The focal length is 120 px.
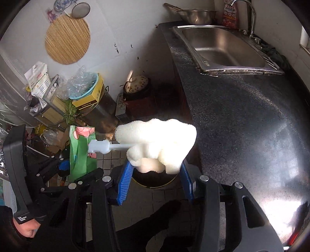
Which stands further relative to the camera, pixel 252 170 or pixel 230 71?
pixel 230 71

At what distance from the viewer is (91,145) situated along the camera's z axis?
0.127 meters

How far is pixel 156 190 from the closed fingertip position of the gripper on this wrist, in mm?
882

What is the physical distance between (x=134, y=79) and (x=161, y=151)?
100.7 centimetres

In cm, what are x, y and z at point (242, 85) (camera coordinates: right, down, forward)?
(22.9, -10.9, 23.7)

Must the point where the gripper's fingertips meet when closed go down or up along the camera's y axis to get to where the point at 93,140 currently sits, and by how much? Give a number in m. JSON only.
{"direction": "up", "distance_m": 0.019}

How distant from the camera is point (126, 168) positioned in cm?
9.2

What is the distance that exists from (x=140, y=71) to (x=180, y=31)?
0.628 m

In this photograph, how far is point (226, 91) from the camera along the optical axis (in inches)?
9.46

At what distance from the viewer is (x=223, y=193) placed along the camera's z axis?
0.063m

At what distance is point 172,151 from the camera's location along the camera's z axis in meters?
0.097

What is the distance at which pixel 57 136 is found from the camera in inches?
40.78

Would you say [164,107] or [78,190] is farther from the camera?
[164,107]

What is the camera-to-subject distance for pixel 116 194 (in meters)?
0.065

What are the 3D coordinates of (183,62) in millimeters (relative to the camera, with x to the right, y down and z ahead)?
(87, -199, 322)

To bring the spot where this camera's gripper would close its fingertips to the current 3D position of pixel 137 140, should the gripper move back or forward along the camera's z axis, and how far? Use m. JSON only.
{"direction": "back", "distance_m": 0.023}

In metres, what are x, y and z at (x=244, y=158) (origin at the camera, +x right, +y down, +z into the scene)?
(0.163, 0.059, 0.169)

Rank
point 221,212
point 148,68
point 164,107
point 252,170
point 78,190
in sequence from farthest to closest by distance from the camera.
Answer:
point 164,107
point 148,68
point 252,170
point 221,212
point 78,190

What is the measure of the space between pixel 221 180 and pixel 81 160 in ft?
0.750

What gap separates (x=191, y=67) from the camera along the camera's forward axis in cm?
30.4

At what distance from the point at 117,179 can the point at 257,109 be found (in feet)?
0.997

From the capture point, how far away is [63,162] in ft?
0.519

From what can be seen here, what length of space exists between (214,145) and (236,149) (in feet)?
0.152

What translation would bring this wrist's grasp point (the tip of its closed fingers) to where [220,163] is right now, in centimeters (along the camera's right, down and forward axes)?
(11.3, 2.9, 5.0)

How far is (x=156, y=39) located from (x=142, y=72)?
368 millimetres

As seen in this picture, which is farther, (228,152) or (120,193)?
(228,152)

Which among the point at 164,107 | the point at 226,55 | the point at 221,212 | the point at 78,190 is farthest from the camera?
the point at 164,107
